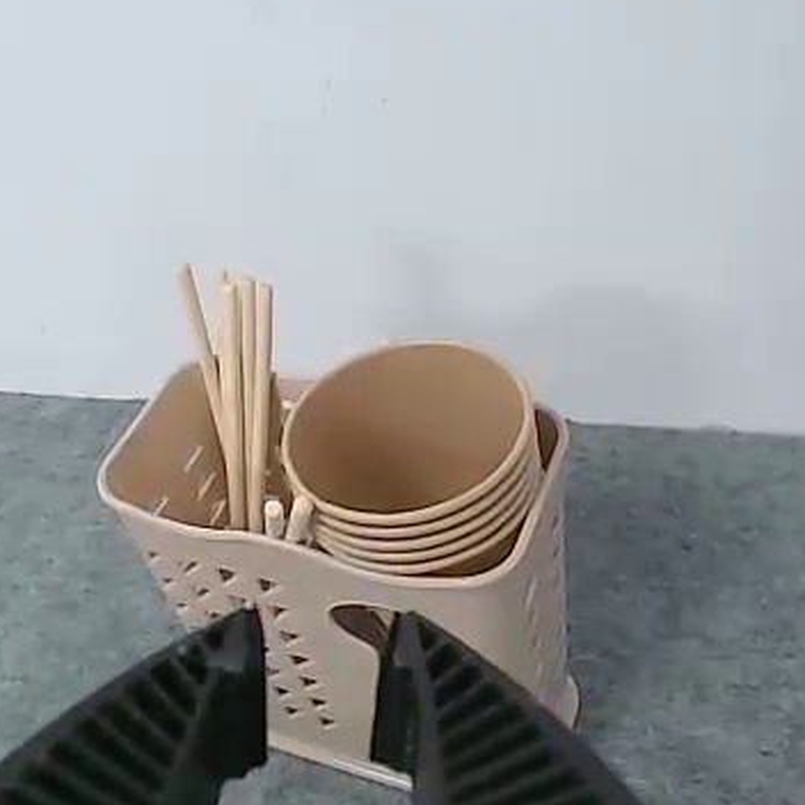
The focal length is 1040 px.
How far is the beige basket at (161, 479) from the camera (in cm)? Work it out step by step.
True size ~ 14.0 cm
Edge pixels: (146, 556), (564, 608)
Size in the image = sqrt((564 - 146)**2 + (608 - 556)**2) = 421 px
Depth = focal length * true size / size in the image = 1040 * 14.0 / 421 = 34.6 cm
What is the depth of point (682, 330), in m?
0.49
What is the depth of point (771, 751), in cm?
37.4
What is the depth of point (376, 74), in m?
0.45
